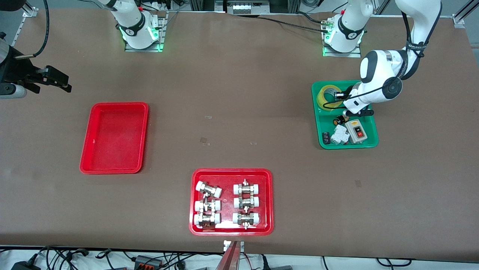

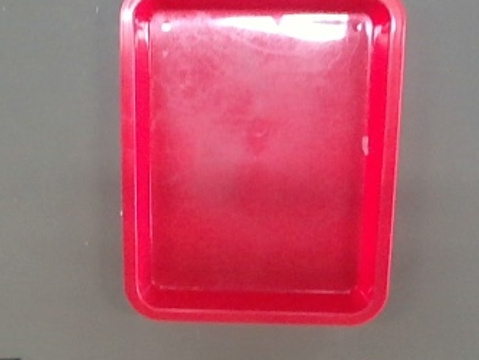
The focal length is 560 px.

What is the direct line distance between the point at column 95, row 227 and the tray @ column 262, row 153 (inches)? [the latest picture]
7.5 inches.
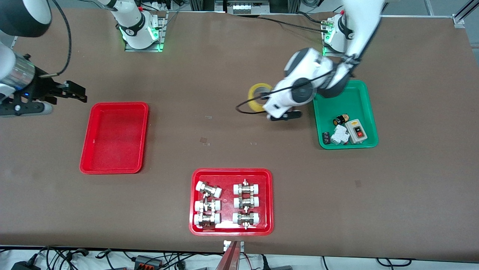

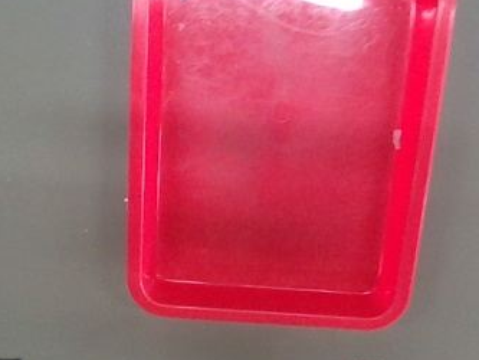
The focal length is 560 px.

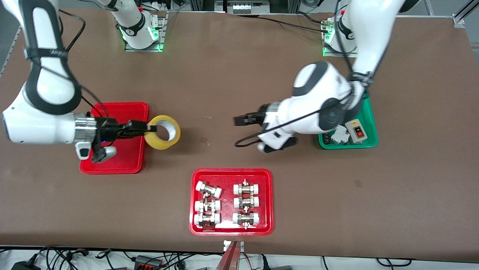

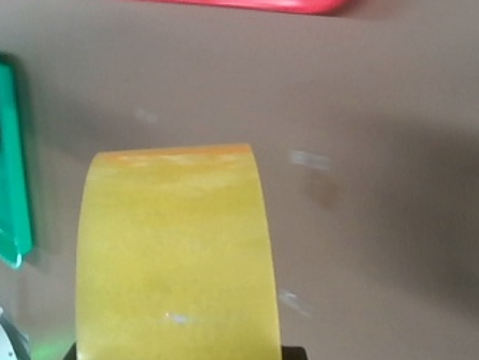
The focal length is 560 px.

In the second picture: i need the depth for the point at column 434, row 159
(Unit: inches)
22.1 inches.
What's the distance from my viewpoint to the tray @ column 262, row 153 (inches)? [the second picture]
22.1 inches.
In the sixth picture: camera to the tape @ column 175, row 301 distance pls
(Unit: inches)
5.7 inches.
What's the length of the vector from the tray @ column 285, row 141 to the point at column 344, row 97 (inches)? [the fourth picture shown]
2.6 inches.
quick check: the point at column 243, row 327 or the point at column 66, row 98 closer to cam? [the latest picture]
The point at column 243, row 327.
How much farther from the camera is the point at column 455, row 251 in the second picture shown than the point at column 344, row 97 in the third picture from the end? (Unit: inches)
3.0 inches.
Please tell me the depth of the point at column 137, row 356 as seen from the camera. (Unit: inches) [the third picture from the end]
22.5 inches.
